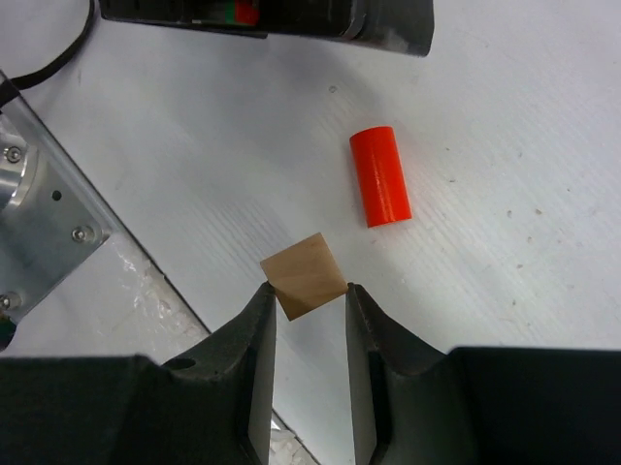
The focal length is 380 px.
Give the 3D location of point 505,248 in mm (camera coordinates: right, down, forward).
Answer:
(96, 5, 195)

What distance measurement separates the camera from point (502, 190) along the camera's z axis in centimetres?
19.5

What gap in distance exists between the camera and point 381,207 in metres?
0.185

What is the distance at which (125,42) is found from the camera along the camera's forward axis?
22.7 cm

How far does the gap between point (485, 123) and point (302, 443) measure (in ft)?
0.637

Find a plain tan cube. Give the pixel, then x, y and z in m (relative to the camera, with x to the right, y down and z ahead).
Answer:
[304, 275], at (-0.005, 0.013, 0.136)

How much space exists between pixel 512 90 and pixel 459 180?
0.054 m

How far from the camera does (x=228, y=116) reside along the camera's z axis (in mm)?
211

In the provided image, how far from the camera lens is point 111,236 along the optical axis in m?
0.217

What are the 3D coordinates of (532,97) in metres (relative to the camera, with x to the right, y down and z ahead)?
(0.110, -0.072, 0.193)

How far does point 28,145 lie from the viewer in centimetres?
22.1

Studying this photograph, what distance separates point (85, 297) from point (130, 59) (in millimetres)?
143

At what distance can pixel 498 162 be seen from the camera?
19.5 cm

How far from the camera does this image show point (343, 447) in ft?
0.660

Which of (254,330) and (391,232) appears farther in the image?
(391,232)

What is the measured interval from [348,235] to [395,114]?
6.8 centimetres

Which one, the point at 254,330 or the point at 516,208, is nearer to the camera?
the point at 254,330
